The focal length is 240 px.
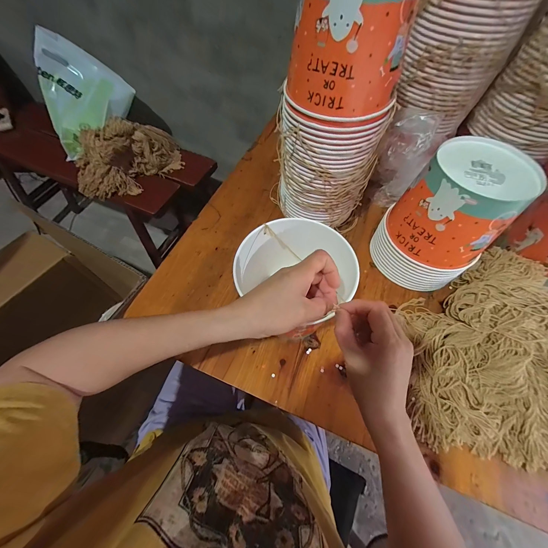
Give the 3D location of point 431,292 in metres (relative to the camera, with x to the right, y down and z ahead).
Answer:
(0.298, 0.035, 0.457)

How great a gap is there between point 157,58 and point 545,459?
1.482 meters

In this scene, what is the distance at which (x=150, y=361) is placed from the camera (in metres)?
0.244

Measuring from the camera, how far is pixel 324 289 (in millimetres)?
289

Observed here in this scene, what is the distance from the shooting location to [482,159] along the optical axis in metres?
0.334

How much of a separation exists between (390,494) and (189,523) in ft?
0.647

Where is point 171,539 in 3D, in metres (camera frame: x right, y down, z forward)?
(-0.079, 0.204, 0.185)

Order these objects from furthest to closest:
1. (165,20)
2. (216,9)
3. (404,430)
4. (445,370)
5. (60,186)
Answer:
(60,186) → (165,20) → (216,9) → (445,370) → (404,430)

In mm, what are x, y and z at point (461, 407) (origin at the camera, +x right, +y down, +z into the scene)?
(247, 175, 318)

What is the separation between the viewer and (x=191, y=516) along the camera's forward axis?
0.677ft

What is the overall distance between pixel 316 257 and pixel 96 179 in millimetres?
872

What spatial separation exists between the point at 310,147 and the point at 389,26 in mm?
147

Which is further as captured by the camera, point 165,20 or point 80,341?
point 165,20

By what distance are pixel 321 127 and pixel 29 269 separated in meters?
0.946

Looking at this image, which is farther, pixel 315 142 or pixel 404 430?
pixel 315 142

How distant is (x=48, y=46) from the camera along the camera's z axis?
0.752 meters

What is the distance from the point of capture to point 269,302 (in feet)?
0.752

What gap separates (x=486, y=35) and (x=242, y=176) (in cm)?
46.6

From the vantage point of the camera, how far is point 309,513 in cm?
25.9

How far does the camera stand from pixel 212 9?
713mm

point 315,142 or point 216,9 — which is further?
point 216,9

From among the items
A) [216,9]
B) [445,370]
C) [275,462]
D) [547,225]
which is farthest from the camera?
[216,9]

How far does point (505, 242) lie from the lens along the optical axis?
1.596 feet
